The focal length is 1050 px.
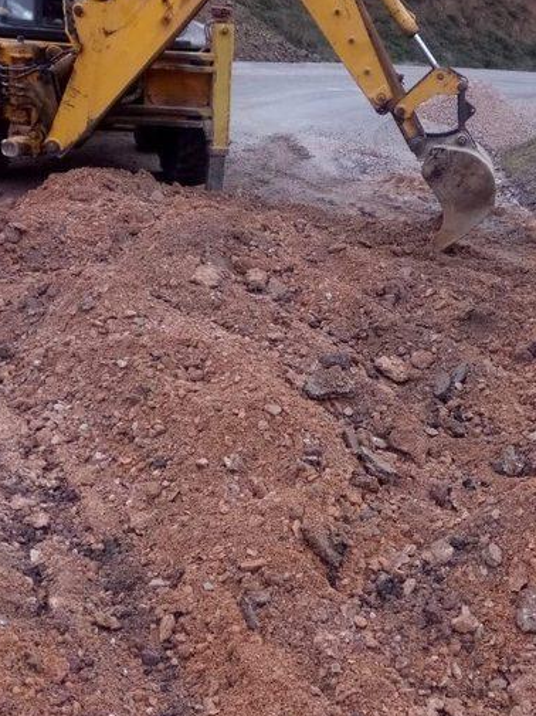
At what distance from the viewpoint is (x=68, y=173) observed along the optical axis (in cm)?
804

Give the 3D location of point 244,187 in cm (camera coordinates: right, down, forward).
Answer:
(-23, -164, 1010)

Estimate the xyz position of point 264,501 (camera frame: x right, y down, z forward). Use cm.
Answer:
(-1, 57, 429)

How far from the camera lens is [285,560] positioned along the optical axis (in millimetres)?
3967

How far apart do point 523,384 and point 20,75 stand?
483cm

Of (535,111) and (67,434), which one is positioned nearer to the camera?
(67,434)

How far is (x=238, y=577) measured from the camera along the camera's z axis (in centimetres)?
390

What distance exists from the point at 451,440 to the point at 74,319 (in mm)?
2066

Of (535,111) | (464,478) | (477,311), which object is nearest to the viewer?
(464,478)

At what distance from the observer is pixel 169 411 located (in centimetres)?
477

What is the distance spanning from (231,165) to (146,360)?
6.30 meters

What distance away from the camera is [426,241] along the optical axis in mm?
7486

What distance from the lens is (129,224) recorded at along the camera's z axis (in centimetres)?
691

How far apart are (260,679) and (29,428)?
1915mm

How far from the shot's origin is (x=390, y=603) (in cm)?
396

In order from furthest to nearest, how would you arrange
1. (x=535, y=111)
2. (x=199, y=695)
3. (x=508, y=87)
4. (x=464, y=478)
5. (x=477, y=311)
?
(x=508, y=87) > (x=535, y=111) > (x=477, y=311) > (x=464, y=478) > (x=199, y=695)

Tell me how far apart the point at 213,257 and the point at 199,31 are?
155 inches

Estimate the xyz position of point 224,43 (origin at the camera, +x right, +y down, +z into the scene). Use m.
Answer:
(-0.35, -2.55, 8.46)

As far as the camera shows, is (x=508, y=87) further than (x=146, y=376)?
Yes

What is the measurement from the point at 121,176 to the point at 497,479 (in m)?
4.50

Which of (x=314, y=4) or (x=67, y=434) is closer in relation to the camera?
(x=67, y=434)

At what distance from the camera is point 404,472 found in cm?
471

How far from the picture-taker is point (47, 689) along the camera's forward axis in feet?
11.1
